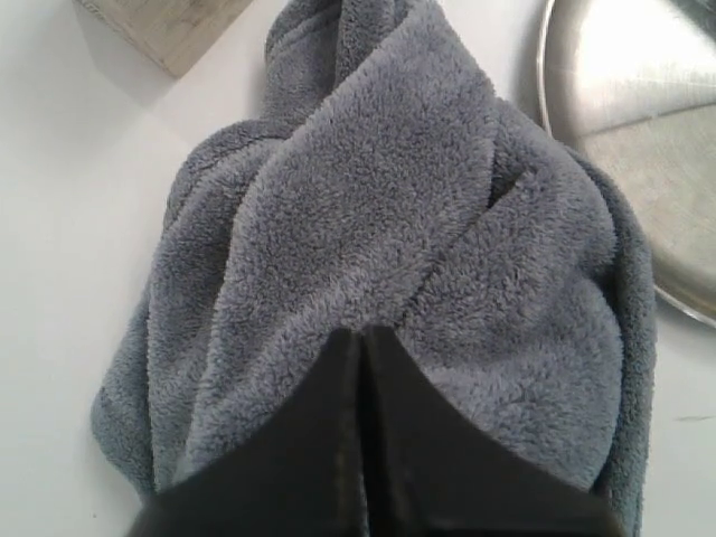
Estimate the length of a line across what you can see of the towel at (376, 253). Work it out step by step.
Real size ≈ 19.7 cm
Edge pixels: (161, 234), (651, 279)
Size in the image = √((651 − 161)² + (279 − 234)²) = 492 px
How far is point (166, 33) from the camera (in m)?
0.26
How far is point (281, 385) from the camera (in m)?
0.17
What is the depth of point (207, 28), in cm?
27.7
